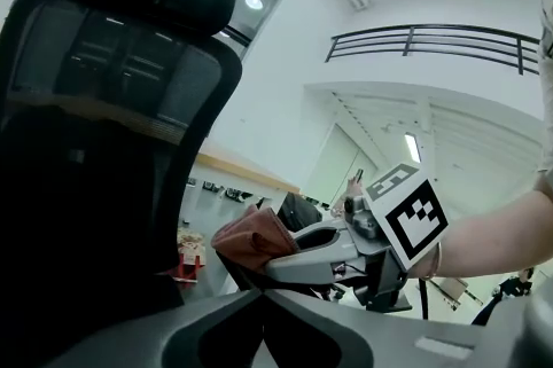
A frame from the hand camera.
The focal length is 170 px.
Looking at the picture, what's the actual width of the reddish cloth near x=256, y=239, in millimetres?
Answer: 73 millimetres
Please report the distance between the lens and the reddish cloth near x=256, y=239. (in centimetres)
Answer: 18.7 centimetres
